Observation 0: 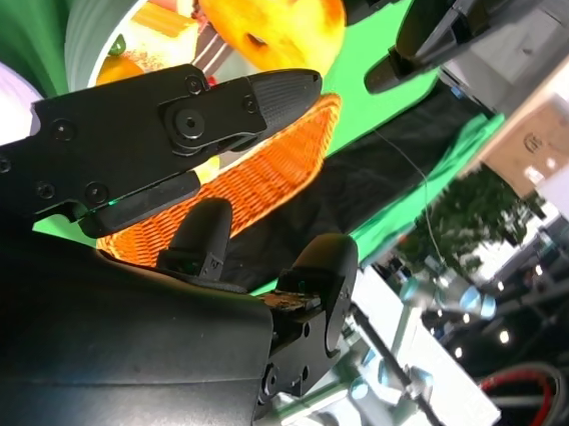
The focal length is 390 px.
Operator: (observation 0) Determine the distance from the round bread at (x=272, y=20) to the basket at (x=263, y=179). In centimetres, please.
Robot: 31 centimeters
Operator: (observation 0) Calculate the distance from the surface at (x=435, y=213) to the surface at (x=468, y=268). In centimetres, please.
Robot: 70 centimeters
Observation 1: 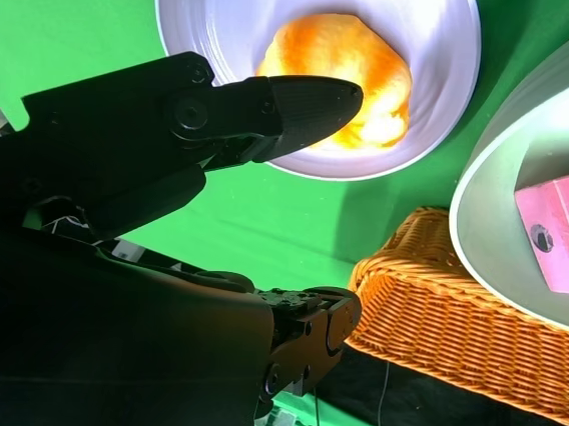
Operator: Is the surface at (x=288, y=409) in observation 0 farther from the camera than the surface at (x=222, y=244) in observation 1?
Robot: yes
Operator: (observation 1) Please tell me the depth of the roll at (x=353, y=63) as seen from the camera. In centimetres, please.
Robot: 22 centimeters
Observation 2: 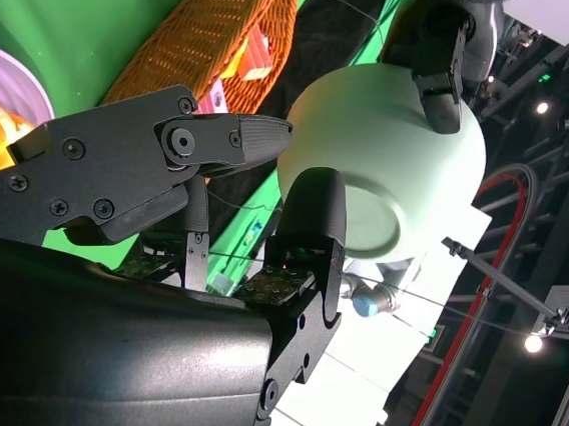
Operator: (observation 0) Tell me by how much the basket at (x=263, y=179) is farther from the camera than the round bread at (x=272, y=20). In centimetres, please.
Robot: 30 centimeters
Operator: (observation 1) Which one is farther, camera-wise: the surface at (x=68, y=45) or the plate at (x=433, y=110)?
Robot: the surface at (x=68, y=45)
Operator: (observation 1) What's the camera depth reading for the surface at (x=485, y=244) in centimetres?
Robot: 23 centimeters
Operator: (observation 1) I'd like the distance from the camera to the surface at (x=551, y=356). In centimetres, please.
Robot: 37 centimeters
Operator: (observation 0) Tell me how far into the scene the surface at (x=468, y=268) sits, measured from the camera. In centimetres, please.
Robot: 426 centimeters
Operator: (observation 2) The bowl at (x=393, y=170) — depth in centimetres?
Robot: 30 centimeters
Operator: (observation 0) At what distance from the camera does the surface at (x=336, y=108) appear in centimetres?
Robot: 47 centimeters
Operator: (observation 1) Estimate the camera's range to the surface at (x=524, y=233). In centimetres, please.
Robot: 25 centimeters
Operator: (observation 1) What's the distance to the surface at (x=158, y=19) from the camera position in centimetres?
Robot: 24 centimeters
